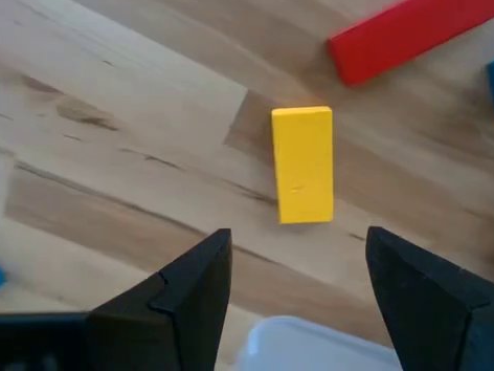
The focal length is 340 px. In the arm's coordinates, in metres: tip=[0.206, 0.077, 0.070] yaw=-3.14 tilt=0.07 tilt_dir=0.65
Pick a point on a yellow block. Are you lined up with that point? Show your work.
Yellow block: pixel (300, 124)
Going straight down, the gripper lands at: (298, 165)
Gap right in the image: about 0.000 m
Gap up in the image: about 0.021 m
Image right, in the arm's axes = (cos(yaw), sin(yaw)) = (cos(-3.14), sin(-3.14)) = (-1.000, -0.002)
Image up, in the arm's axes = (-sin(yaw), cos(yaw)) = (0.002, -1.000)
Move = gap right * image right + gap up * image up = 0.000 * (-1.000, -0.002) + 0.021 * (0.002, -1.000) = (0.000, -0.021) m
Target = tip + move = (0.206, 0.077) + (0.000, -0.021) = (0.206, 0.056) m
Length of the move = sqrt(0.000^2 + (-0.021)^2) = 0.021 m
Lined up (within 0.02 m)? 0.021 >= 0.02, so no
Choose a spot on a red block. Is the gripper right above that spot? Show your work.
Red block: pixel (430, 18)
Going straight down, the gripper lands at: (298, 165)
Gap right in the image: about 0.056 m
Gap up in the image: about 0.069 m
Image right, in the arm's axes = (cos(yaw), sin(yaw)) = (cos(-3.14), sin(-3.14)) = (-1.000, -0.002)
Image up, in the arm's axes = (-sin(yaw), cos(yaw)) = (0.002, -1.000)
Move = gap right * image right + gap up * image up = 0.056 * (-1.000, -0.002) + 0.069 * (0.002, -1.000) = (-0.056, -0.069) m
Target = tip + move = (0.206, 0.077) + (-0.056, -0.069) = (0.150, 0.008) m
Length of the move = sqrt((-0.056)^2 + (-0.069)^2) = 0.089 m
Lined up (within 0.02 m)? 0.089 >= 0.02, so no
